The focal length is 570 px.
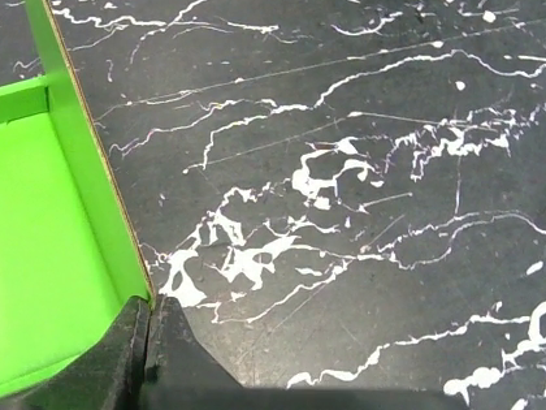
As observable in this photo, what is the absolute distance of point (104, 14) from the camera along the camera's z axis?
0.30 m

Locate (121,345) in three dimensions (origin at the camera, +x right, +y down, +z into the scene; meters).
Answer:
(-0.028, 0.026, 0.099)

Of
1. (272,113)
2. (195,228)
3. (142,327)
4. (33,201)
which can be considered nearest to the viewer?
(142,327)

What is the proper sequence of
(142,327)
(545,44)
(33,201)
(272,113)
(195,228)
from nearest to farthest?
(142,327) < (33,201) < (195,228) < (272,113) < (545,44)

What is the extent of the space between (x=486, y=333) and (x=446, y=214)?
0.198 feet

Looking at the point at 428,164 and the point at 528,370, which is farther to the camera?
the point at 428,164

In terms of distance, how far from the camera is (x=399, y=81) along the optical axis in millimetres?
320

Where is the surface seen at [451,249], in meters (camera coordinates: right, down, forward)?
(0.086, 0.022, 0.293)

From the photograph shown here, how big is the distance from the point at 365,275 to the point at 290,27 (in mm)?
141

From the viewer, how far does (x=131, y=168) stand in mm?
278

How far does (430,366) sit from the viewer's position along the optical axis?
10.69 inches

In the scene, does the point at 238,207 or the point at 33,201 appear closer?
the point at 33,201

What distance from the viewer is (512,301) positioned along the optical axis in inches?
11.38

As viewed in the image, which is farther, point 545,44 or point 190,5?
point 545,44

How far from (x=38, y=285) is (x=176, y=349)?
167mm

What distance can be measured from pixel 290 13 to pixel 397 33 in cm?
5.9

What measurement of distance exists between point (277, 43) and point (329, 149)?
0.218 feet

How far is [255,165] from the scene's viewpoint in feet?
0.95

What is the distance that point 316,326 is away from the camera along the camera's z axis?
10.57 inches

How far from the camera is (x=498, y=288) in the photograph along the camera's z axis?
0.29m

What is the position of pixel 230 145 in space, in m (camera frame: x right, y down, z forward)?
(-0.023, -0.030, 0.291)

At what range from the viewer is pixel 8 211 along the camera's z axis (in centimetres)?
24.5

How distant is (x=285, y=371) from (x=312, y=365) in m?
0.01
